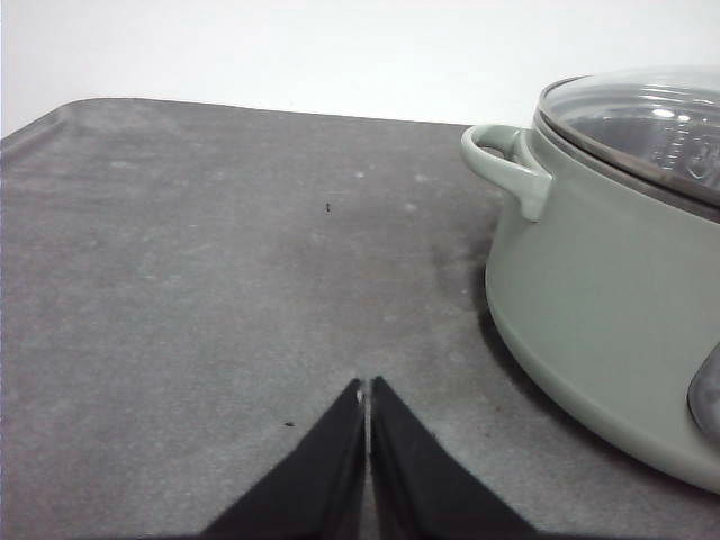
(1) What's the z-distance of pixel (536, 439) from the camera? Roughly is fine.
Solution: 26 centimeters
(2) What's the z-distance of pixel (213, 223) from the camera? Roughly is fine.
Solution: 43 centimeters
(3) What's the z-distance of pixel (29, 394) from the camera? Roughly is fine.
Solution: 26 centimeters
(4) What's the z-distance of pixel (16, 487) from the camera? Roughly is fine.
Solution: 22 centimeters
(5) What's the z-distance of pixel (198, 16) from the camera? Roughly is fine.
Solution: 65 centimeters
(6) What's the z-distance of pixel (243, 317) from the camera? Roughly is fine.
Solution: 33 centimeters
